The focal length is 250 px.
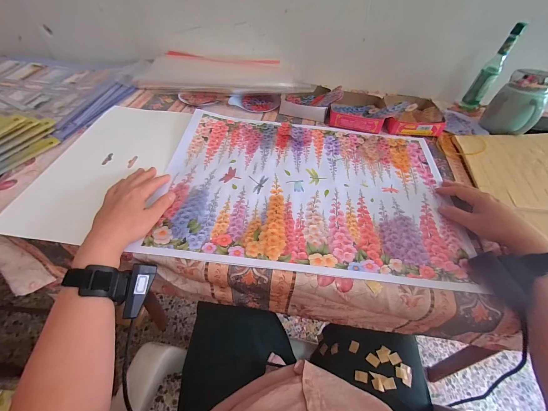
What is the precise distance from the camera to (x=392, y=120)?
1.823 ft

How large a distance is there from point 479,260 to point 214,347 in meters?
0.459

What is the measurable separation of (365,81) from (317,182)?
0.445 meters

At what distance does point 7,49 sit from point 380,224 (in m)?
1.192

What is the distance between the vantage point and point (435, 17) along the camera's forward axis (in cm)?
61.1

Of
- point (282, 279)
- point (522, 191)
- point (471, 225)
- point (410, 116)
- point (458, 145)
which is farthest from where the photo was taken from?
point (410, 116)

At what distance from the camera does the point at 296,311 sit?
41.7cm

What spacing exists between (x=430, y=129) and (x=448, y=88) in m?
0.248

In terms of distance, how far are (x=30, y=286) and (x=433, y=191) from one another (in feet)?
2.423

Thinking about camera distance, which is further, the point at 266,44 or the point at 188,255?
the point at 266,44

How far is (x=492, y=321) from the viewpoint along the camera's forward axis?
0.328m

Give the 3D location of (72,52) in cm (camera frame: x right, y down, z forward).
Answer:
(-61.4, -46.6, 75.3)

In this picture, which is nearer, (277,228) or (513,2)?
(277,228)

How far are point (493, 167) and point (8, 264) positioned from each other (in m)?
0.872

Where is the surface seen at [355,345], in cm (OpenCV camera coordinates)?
(15.6, 26.8, 47.5)

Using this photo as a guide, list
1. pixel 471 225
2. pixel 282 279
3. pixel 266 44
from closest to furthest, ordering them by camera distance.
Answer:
1. pixel 282 279
2. pixel 471 225
3. pixel 266 44

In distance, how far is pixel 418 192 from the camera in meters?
0.448

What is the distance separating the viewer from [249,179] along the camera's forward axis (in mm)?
446

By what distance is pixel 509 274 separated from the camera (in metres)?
0.322

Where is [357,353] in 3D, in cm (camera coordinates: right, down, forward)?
(15.6, 27.7, 46.3)

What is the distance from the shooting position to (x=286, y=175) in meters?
0.457

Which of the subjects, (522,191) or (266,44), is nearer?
(522,191)

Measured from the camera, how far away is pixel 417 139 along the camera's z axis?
55.0 cm
